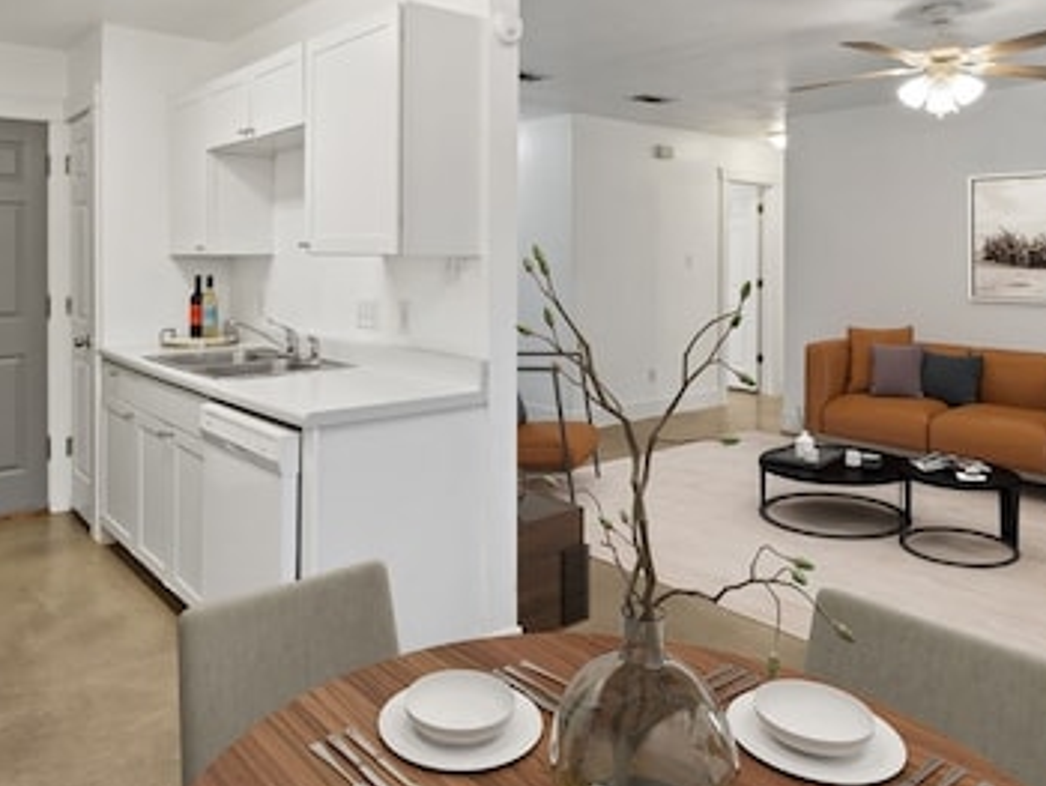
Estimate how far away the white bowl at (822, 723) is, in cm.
115.1
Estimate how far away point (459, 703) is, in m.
1.187
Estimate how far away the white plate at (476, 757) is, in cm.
112.7
